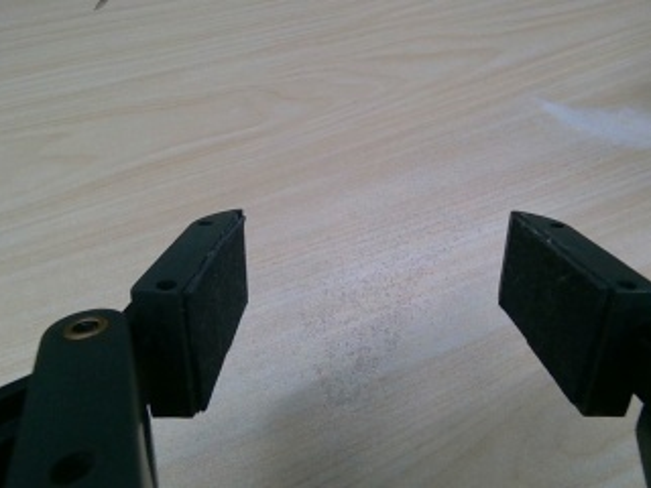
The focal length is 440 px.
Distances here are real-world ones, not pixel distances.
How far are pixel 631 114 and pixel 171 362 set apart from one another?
21.3 centimetres

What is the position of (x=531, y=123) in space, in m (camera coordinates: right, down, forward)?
(0.091, -0.053, 0.189)

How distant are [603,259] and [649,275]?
3.28 inches

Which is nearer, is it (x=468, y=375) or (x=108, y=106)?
(x=468, y=375)

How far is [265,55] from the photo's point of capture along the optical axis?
232 millimetres

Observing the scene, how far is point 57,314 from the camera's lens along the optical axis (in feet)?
0.481

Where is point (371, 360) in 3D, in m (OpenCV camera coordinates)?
(0.014, 0.035, 0.131)

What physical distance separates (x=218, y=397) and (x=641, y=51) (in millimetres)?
256

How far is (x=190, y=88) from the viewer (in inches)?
8.59

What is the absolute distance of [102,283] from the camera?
15.3 centimetres

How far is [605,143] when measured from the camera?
179 millimetres

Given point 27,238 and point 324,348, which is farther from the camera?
point 27,238

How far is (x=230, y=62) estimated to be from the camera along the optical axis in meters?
0.230

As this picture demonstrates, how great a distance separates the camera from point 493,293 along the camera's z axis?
141 mm

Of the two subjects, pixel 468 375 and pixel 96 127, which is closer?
pixel 468 375

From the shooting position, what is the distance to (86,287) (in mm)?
153

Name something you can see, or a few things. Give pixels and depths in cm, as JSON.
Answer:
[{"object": "faint white dusting", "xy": [619, 125], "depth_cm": 18.6}]

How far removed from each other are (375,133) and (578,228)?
8.9 centimetres
